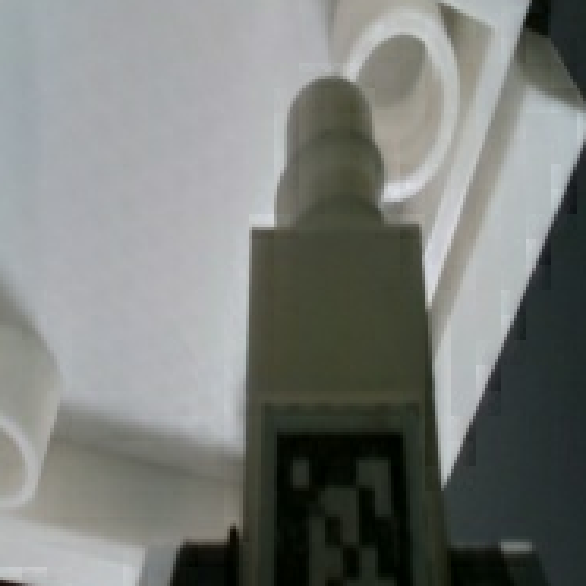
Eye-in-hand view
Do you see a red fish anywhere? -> no
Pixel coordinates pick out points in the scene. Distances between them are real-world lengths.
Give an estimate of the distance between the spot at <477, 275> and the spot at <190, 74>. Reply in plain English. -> Just about 9.6cm.
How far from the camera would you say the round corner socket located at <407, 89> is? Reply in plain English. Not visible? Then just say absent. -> The camera is 15.2cm from the round corner socket located at <407, 89>.
